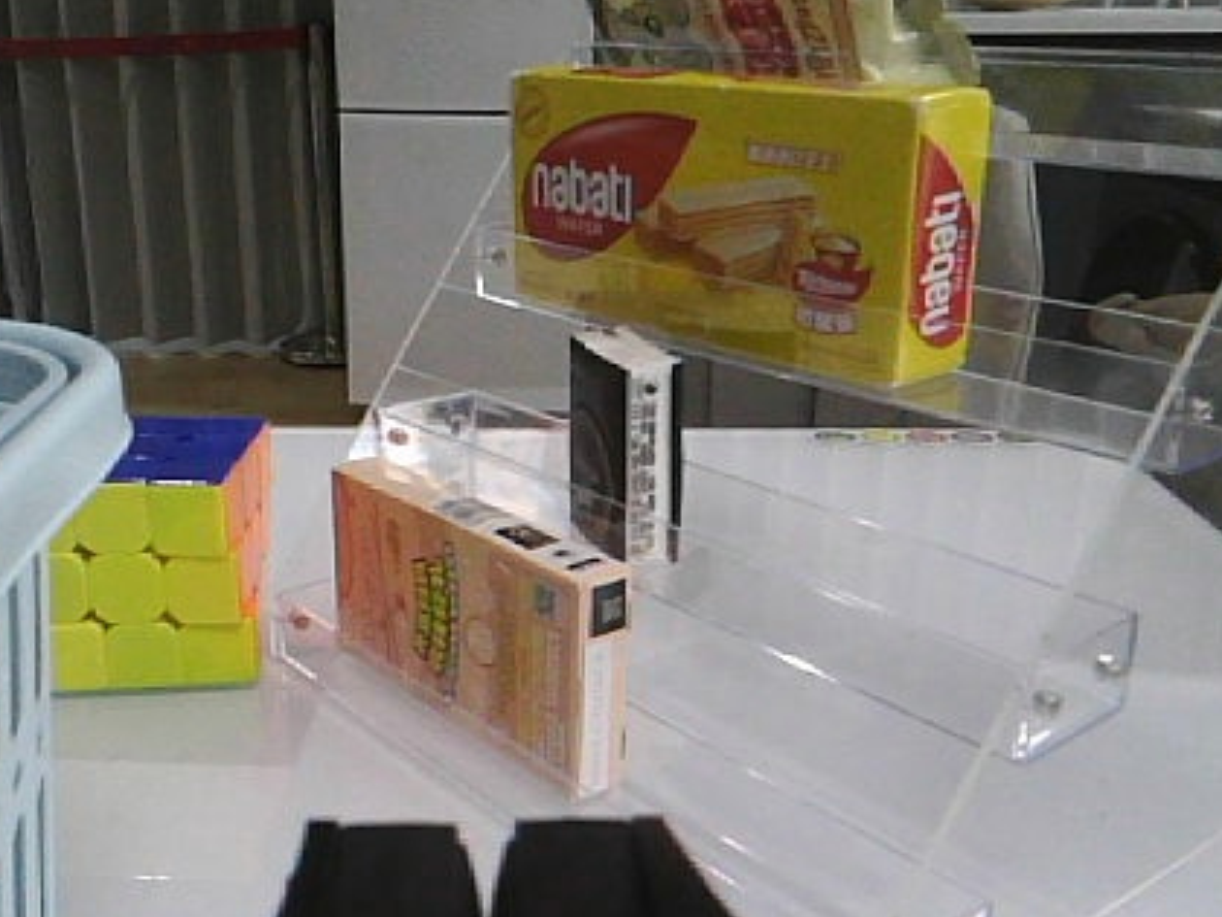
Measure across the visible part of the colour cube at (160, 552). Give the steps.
Real size ≈ 11.5 cm
Edge pixels: (160, 417), (160, 685)
Apparent size = 685 - 417 = 268 px
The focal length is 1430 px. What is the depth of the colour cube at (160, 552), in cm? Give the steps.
Distance from the camera = focal length * real size / apparent size = 1430 * 11.5 / 268 = 61.4 cm
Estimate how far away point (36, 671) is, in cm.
35.3
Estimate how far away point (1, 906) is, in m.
0.343
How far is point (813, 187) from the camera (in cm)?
46.4
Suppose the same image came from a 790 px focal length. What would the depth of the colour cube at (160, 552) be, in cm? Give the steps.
Distance from the camera = focal length * real size / apparent size = 790 * 11.5 / 268 = 33.9 cm
